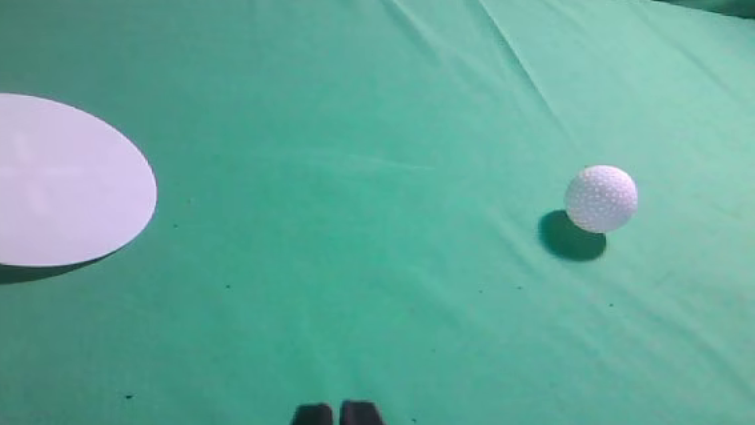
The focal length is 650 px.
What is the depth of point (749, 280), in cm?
40.3
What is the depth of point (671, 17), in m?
0.711
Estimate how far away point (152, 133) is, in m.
0.368
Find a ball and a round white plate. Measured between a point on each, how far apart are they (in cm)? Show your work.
Ball: at (602, 191), depth ≈ 37.3 cm
Round white plate: at (19, 180), depth ≈ 30.6 cm
Gap across the image ≈ 29.9 cm
Depth gap = 37.3 − 30.6 = 6.7 cm
Straight-line distance = √(gap across the image² + depth gap²) = √(29.9² + 6.7²) = 30.6 cm
